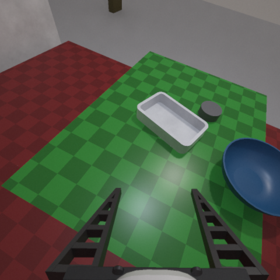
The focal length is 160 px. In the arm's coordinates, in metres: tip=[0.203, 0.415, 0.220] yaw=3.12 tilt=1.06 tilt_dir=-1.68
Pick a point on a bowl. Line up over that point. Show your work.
Bowl: at (263, 178)
Going straight down, the gripper lands at: (141, 221)
Offset right in the image ~ 0.254 m
Offset up in the image ~ 0.089 m
Image right, in the arm's axes = (cos(yaw), sin(yaw)) = (cos(3.12), sin(3.12)) = (-1.000, 0.022)
Image up, in the arm's axes = (-sin(yaw), cos(yaw)) = (-0.022, -1.000)
Move = offset right * image right + offset up * image up = 0.254 * (-1.000, 0.022) + 0.089 * (-0.022, -1.000) = (-0.256, -0.083) m
Goal = tip + move = (0.203, 0.415) + (-0.256, -0.083) = (-0.053, 0.332) m
Distance to move = sqrt((-0.256)**2 + (-0.083)**2) = 0.269 m
Lined up to begin with (within 0.02 m)? 0.269 >= 0.02, so no
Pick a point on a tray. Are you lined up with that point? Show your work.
Tray: at (172, 121)
Going straight down, the gripper lands at: (141, 221)
Offset right in the image ~ 0.065 m
Offset up in the image ~ 0.226 m
Image right, in the arm's axes = (cos(yaw), sin(yaw)) = (cos(3.12), sin(3.12)) = (-1.000, 0.022)
Image up, in the arm's axes = (-sin(yaw), cos(yaw)) = (-0.022, -1.000)
Move = offset right * image right + offset up * image up = 0.065 * (-1.000, 0.022) + 0.226 * (-0.022, -1.000) = (-0.070, -0.225) m
Goal = tip + move = (0.203, 0.415) + (-0.070, -0.225) = (0.133, 0.190) m
Distance to move = sqrt((-0.070)**2 + (-0.225)**2) = 0.236 m
Lined up (within 0.02 m)? 0.236 >= 0.02, so no
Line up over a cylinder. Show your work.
Cylinder: at (209, 111)
Going straight down, the gripper lands at: (141, 221)
Offset right in the image ~ 0.160 m
Offset up in the image ~ 0.254 m
Image right, in the arm's axes = (cos(yaw), sin(yaw)) = (cos(3.12), sin(3.12)) = (-1.000, 0.022)
Image up, in the arm's axes = (-sin(yaw), cos(yaw)) = (-0.022, -1.000)
Move = offset right * image right + offset up * image up = 0.160 * (-1.000, 0.022) + 0.254 * (-0.022, -1.000) = (-0.166, -0.250) m
Goal = tip + move = (0.203, 0.415) + (-0.166, -0.250) = (0.037, 0.165) m
Distance to move = sqrt((-0.166)**2 + (-0.250)**2) = 0.300 m
Lined up to begin with (within 0.02 m)? 0.300 >= 0.02, so no
